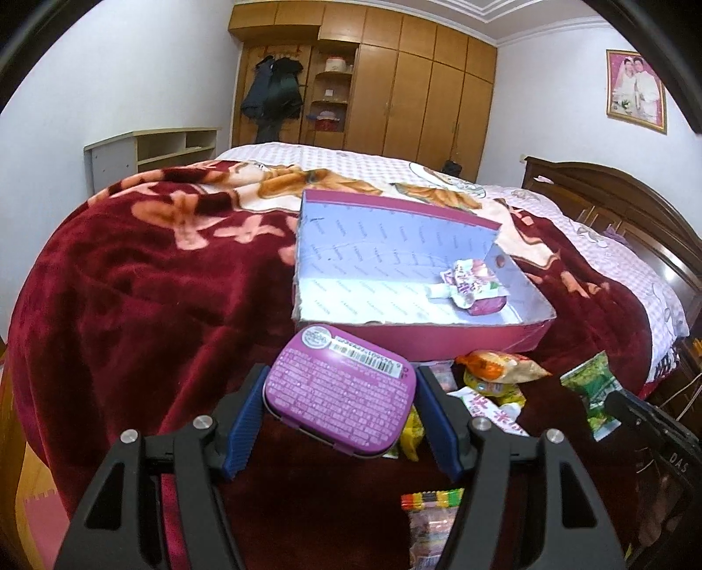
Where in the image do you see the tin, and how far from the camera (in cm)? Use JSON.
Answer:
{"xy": [340, 397], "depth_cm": 9.5}

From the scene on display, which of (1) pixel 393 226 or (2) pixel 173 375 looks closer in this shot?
(2) pixel 173 375

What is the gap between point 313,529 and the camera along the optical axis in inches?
4.15

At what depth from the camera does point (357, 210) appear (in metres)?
0.294

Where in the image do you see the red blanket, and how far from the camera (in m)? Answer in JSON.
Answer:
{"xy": [145, 302], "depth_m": 0.190}

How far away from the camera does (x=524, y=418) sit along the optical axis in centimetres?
17.7

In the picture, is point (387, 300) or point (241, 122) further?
point (241, 122)

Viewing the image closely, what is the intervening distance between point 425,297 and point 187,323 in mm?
245

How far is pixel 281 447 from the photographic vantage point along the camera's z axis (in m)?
0.148

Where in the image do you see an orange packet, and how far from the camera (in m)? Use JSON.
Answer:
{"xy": [498, 371], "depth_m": 0.183}

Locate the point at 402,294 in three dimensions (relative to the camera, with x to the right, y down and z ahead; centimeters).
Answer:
(7.1, -0.5, 29.5)

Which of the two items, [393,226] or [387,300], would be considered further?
[393,226]

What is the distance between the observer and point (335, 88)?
245.9 cm

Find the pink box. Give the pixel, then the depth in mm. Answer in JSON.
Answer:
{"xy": [420, 342], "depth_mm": 200}

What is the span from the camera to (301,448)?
5.96 inches

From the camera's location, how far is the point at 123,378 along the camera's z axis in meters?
0.151

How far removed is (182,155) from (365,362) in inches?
74.28

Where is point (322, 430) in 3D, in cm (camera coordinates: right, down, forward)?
(-0.6, 4.6, 8.7)

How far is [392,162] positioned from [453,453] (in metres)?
1.097

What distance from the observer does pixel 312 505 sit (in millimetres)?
119

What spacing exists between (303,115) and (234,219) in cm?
311.5
